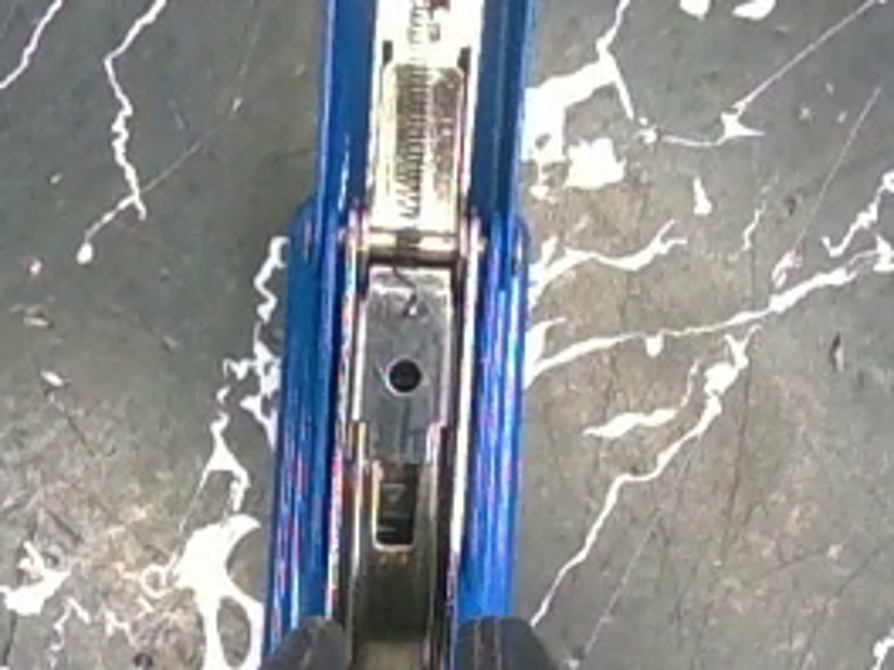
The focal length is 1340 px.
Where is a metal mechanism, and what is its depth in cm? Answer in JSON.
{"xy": [414, 258], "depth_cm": 15.9}
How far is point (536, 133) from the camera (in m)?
0.181
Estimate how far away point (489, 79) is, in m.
0.163
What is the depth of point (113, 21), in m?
0.175
